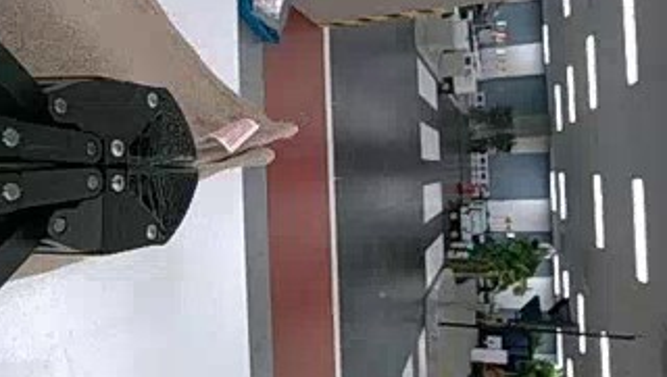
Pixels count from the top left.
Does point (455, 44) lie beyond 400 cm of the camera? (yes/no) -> Yes
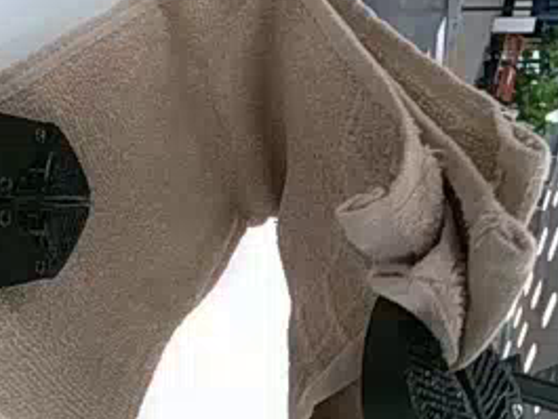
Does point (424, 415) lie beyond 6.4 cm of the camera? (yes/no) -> Yes
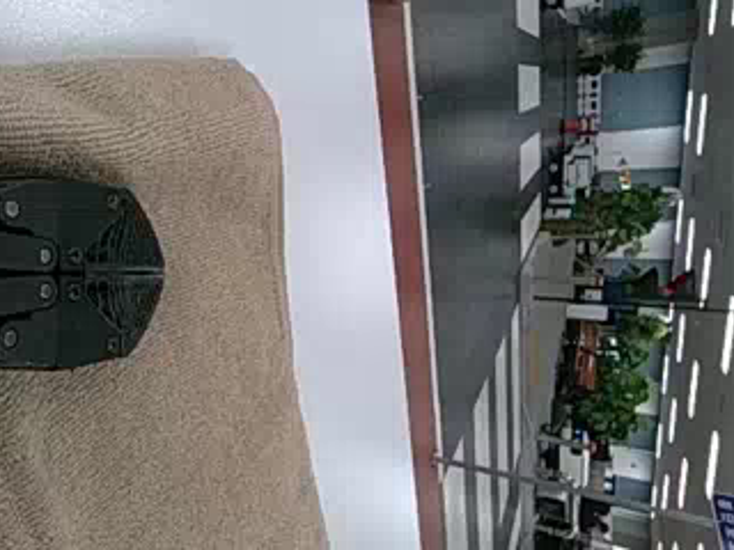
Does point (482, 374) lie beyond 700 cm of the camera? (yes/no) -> No
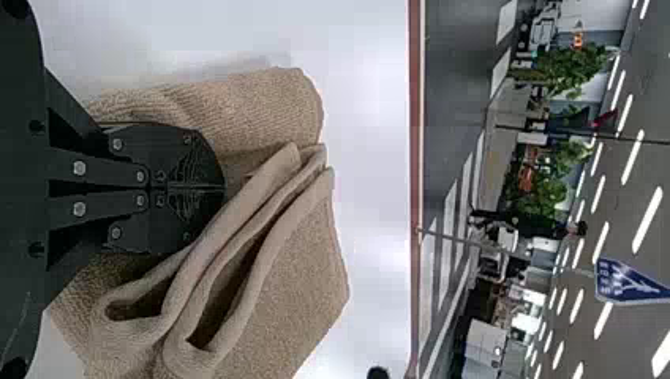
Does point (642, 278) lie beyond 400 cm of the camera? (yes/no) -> No
